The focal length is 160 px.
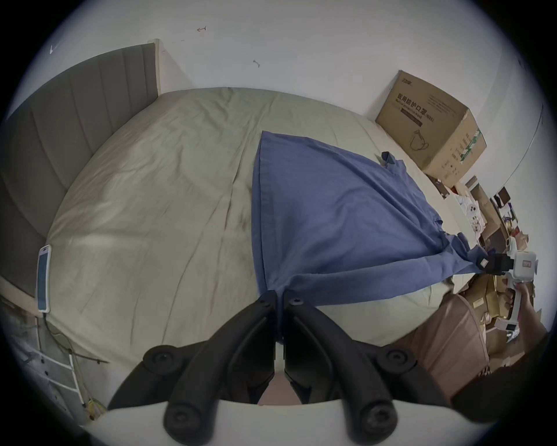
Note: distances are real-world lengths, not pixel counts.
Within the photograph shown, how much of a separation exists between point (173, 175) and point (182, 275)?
20.9cm

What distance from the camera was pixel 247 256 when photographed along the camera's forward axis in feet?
0.764

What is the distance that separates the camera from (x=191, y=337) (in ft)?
0.514

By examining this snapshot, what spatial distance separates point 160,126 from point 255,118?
1.061 feet

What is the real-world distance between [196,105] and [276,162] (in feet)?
1.685

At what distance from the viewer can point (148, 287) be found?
173 millimetres

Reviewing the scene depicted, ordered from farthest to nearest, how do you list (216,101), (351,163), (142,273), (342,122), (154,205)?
1. (342,122)
2. (216,101)
3. (351,163)
4. (154,205)
5. (142,273)

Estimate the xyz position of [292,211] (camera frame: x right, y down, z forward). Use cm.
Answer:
(2.2, -1.9, 25.5)

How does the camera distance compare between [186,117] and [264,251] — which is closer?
[264,251]

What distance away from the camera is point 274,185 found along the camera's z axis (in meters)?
0.285

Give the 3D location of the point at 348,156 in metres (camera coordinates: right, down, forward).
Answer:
(0.197, -0.191, 0.415)

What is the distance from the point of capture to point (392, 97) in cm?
76.1

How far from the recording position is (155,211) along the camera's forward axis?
236 mm

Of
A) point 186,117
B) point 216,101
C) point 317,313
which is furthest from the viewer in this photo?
point 216,101

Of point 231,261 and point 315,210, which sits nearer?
point 231,261

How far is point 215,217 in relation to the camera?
0.255 metres

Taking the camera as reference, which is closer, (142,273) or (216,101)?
(142,273)

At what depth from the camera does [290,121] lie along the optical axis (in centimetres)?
51.8

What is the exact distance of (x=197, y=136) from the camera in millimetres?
373

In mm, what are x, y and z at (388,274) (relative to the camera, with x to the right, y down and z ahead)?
(173, 80, 216)

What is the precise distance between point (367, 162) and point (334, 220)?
30.2cm

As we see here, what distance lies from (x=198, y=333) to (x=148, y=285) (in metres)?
0.098

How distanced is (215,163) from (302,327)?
1.130 feet
